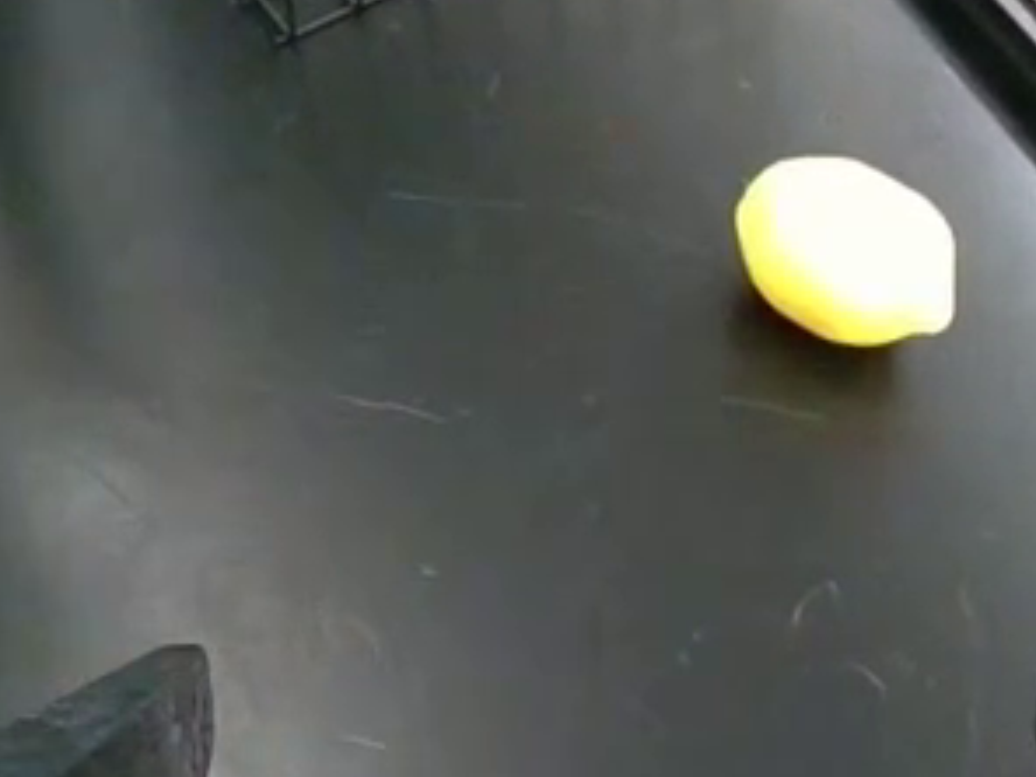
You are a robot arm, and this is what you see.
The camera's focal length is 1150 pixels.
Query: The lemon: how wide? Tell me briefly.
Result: Something like 6.1 cm.
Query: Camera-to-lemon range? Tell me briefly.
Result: I'd say 32.7 cm.
